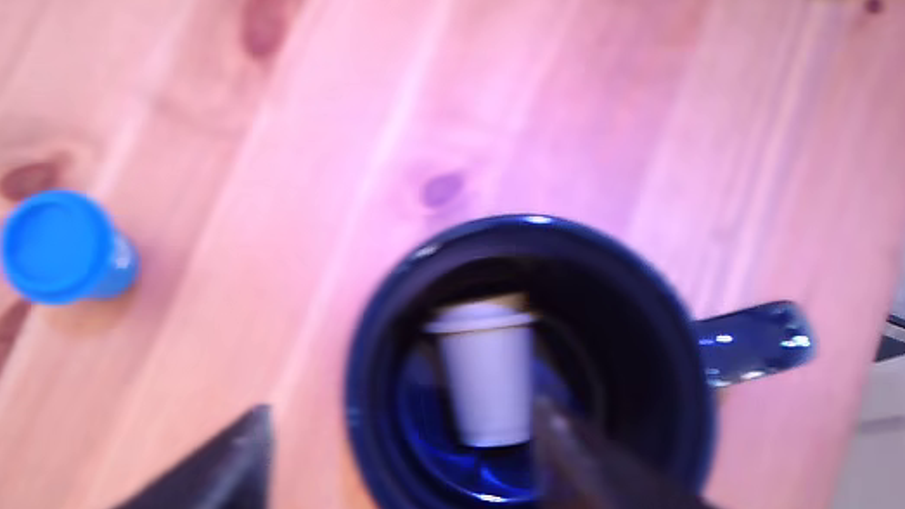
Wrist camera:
breadth of the blue round-topped coffee capsule ... 4 centimetres
depth to the blue round-topped coffee capsule ... 24 centimetres
